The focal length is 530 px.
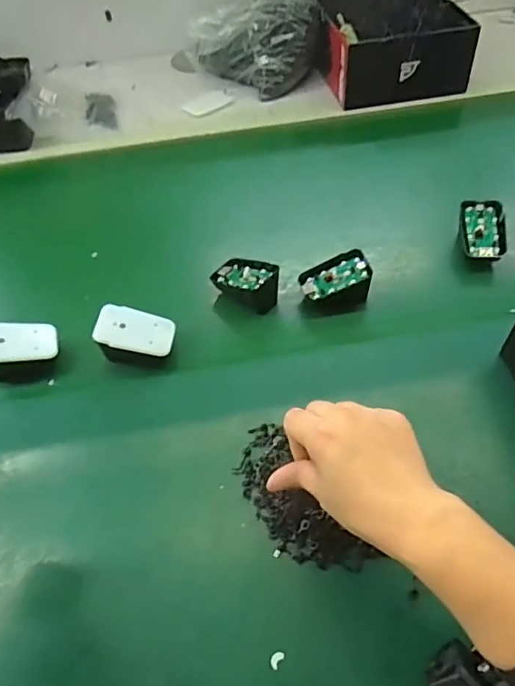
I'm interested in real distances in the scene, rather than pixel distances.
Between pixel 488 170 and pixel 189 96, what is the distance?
0.432m

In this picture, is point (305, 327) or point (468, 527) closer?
point (468, 527)

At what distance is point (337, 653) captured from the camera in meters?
0.347

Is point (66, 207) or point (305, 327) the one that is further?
point (66, 207)

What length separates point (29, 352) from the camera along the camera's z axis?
481mm

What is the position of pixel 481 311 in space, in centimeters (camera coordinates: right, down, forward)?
(22.0, -3.1, 51.8)

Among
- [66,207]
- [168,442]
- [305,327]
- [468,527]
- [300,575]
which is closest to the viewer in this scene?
[468,527]

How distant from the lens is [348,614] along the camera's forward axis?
36.2 cm

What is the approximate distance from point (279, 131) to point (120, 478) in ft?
1.694

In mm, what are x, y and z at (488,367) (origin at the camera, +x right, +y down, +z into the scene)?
(207, 22, 472)

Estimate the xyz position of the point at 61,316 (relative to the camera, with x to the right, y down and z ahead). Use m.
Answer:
(-0.269, -0.037, 0.733)

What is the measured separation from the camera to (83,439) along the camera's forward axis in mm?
455

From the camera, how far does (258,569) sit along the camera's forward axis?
0.382 meters

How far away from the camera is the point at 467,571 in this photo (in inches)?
11.05

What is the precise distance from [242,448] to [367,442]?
5.68 inches

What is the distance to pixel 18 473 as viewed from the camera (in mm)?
426

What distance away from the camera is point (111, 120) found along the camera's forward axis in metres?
0.743

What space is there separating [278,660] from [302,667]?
0.053 feet

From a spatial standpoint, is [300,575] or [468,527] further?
[300,575]

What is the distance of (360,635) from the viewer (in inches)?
13.88

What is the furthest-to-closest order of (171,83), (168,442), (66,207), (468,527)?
1. (171,83)
2. (66,207)
3. (168,442)
4. (468,527)

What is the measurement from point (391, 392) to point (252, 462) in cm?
14.3

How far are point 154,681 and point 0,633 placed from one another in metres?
0.112
